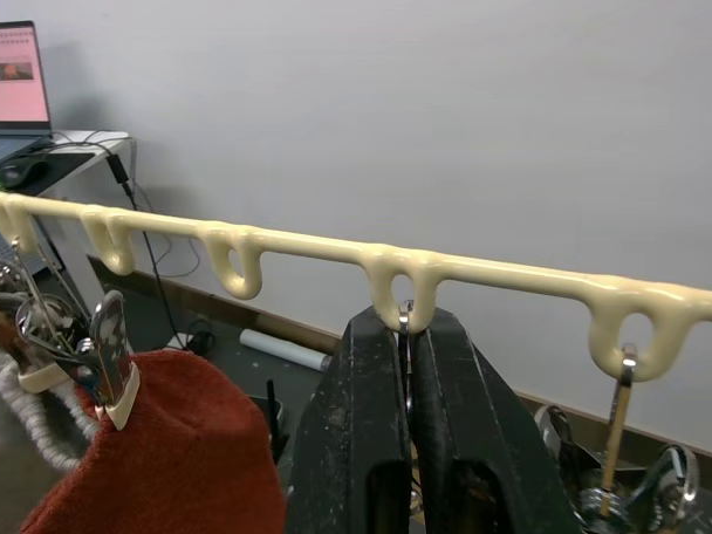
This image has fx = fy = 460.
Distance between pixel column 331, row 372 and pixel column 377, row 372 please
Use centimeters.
0.8 centimeters.
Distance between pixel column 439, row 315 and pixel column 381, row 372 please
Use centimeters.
2.2 centimeters.
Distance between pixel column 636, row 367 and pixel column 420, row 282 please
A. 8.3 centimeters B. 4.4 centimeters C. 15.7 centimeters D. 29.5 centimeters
B
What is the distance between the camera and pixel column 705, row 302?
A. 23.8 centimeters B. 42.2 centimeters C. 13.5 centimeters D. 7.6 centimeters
D
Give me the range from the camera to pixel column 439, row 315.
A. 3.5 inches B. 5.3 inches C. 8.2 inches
A
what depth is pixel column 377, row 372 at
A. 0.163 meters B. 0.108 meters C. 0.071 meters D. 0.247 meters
C
